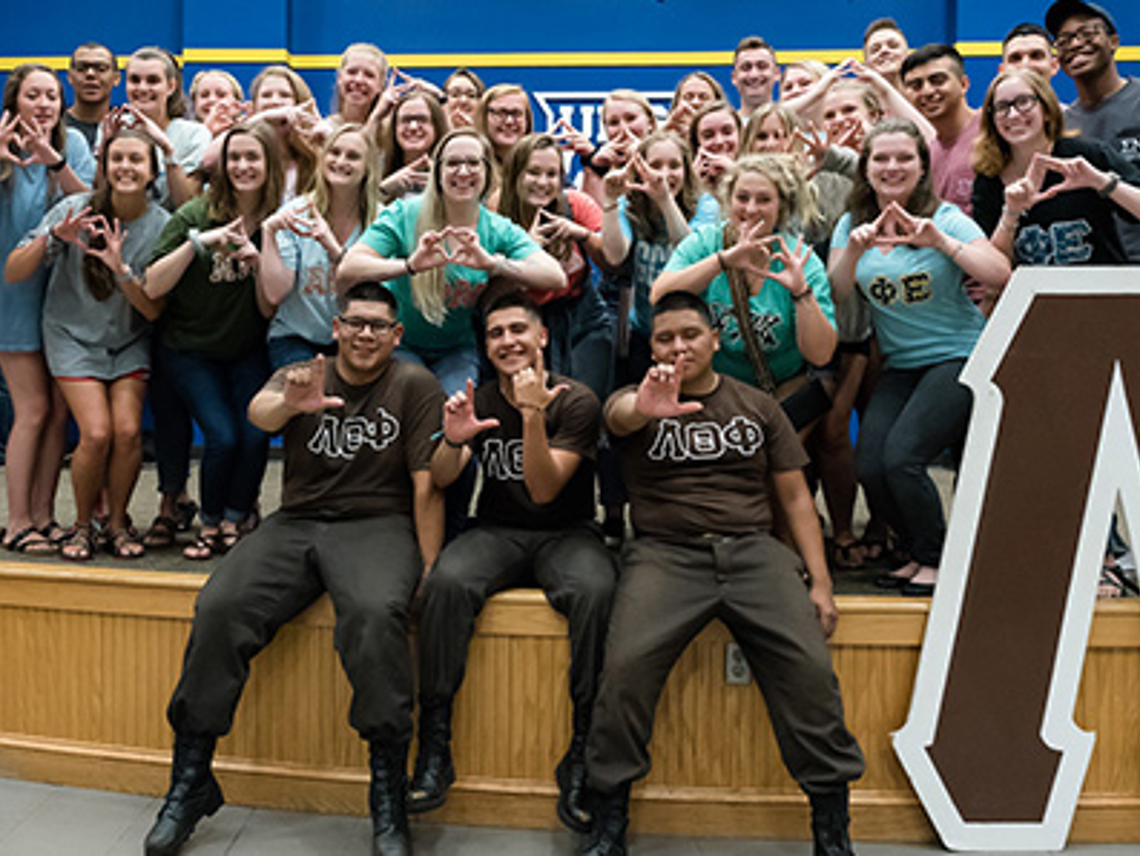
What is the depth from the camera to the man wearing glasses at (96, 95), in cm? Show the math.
Edge pixels: (97, 42), (92, 149)
True size across the line of sight ≈ 33.0 cm
Apparent size = sqrt((97 - 92)^2 + (149 - 42)^2) = 107 px
Focal length ≈ 1130 px
Distance = focal length * true size / apparent size = 1130 * 33.0 / 107 = 348.5 cm
